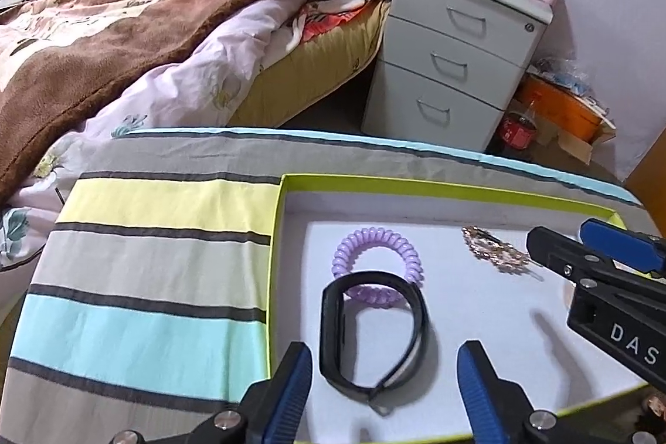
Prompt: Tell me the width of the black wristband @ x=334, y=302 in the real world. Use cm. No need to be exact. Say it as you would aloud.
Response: five centimetres

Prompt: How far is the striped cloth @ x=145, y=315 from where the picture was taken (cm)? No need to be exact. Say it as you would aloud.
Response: seventeen centimetres

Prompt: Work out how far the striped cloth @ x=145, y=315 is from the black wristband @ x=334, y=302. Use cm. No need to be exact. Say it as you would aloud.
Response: eleven centimetres

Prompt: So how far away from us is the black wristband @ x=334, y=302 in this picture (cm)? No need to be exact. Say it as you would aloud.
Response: seventeen centimetres

